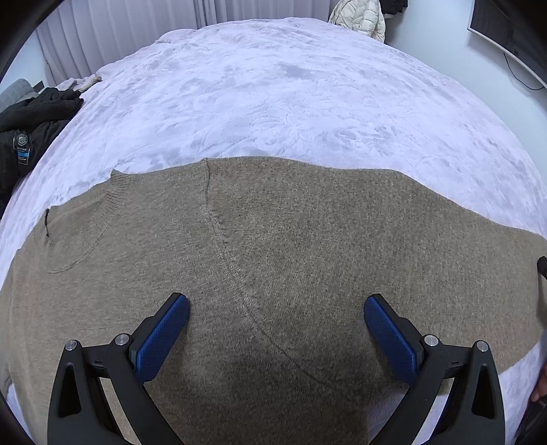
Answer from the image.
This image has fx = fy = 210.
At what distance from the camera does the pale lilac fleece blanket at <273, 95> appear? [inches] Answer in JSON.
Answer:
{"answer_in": 7.8}
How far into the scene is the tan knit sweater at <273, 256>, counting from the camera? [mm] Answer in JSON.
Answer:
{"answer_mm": 121}
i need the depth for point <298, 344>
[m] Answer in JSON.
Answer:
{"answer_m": 0.096}
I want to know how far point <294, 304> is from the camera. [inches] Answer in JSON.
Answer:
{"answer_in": 4.2}
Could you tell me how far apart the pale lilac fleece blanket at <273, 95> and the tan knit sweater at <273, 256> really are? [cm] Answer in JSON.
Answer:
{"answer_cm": 18.3}
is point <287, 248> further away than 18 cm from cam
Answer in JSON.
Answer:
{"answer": false}
